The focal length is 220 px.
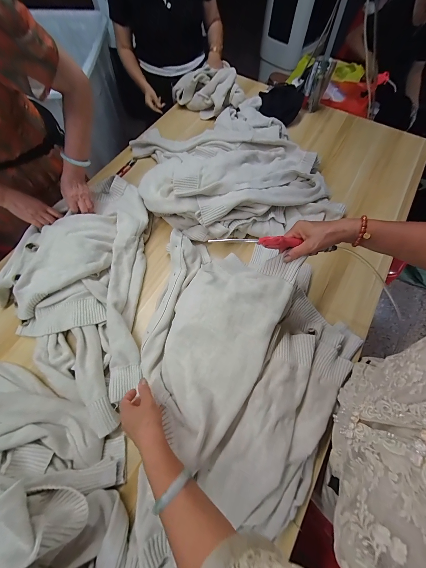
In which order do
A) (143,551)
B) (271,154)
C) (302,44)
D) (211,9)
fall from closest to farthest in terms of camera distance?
(143,551)
(271,154)
(211,9)
(302,44)

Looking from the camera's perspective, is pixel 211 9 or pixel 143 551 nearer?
pixel 143 551

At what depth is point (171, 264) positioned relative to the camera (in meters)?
0.61

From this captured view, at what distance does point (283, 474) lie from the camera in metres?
0.42

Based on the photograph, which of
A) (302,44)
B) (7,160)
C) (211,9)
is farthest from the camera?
(302,44)

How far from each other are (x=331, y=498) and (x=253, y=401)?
0.930ft

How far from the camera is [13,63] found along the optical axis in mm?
429

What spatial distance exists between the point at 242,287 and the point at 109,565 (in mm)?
549

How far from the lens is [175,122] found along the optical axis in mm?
916

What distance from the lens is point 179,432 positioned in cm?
40.7

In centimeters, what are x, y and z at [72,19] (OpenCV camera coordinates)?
(-69.8, -131.7, 109.2)

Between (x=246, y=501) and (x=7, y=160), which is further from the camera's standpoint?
(x=7, y=160)

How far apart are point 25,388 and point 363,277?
94.7 cm

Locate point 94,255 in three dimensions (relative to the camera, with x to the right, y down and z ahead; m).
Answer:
(-0.314, -0.076, 0.582)

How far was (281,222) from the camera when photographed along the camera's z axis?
66.7 cm

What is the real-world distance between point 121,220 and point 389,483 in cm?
71.5

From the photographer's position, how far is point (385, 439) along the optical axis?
0.24 m

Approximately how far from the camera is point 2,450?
406 mm

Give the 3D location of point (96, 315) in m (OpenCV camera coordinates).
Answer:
(-0.297, 0.080, 0.558)

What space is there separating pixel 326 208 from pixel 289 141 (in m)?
0.25

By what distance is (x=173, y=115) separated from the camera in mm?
915

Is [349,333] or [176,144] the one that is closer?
[349,333]

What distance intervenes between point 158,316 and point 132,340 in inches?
3.33
